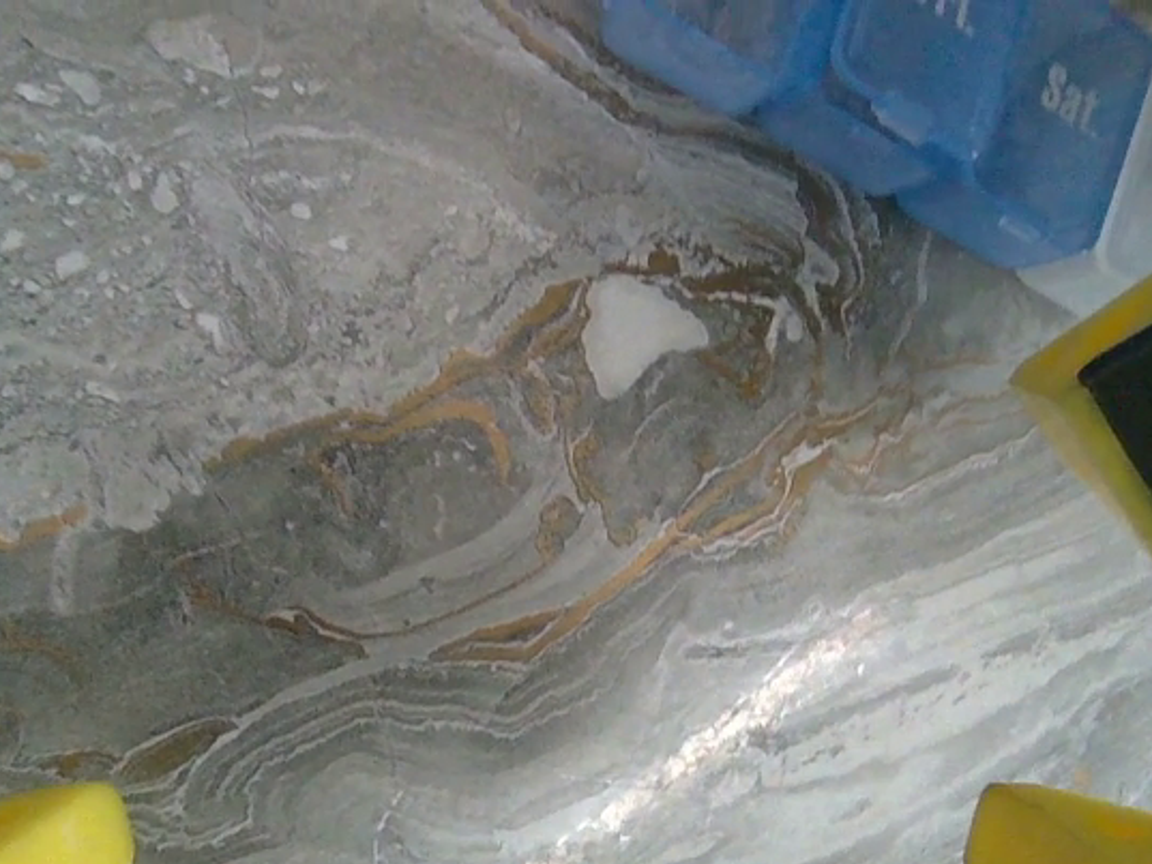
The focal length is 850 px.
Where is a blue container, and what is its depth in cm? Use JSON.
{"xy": [724, 52], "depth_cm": 12.3}
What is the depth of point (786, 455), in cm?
14.5
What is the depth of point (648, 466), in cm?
13.8
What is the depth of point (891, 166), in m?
0.132
